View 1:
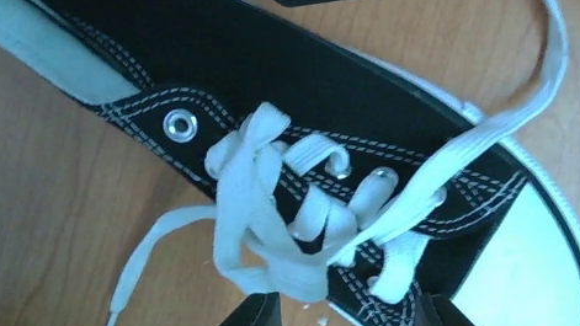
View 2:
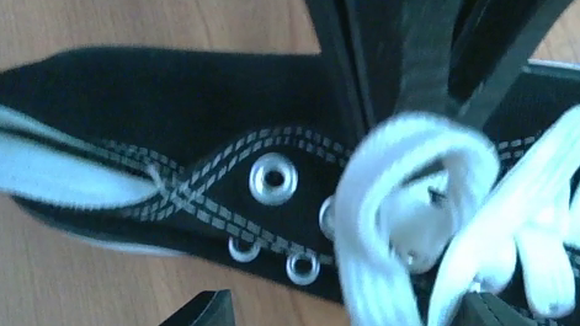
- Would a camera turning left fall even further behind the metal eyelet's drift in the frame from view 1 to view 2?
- yes
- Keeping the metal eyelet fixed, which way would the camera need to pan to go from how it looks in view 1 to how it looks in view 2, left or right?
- left
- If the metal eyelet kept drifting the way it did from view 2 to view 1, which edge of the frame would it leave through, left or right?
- left
